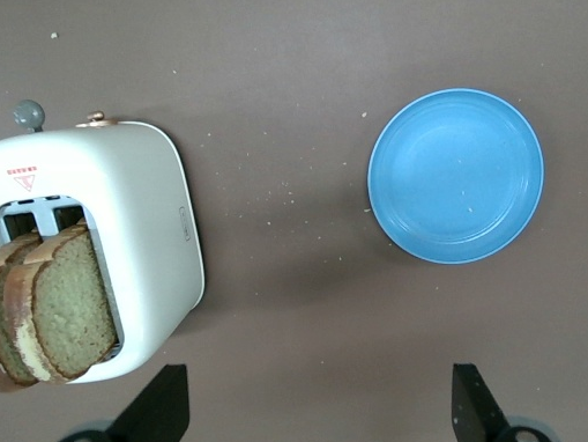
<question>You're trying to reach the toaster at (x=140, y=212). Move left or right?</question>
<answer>left</answer>
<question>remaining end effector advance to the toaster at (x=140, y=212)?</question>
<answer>0.233 metres</answer>
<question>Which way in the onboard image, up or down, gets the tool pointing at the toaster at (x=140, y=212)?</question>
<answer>up</answer>
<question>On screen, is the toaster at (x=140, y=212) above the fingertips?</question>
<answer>yes</answer>
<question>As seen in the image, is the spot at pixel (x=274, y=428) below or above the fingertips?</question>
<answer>below</answer>
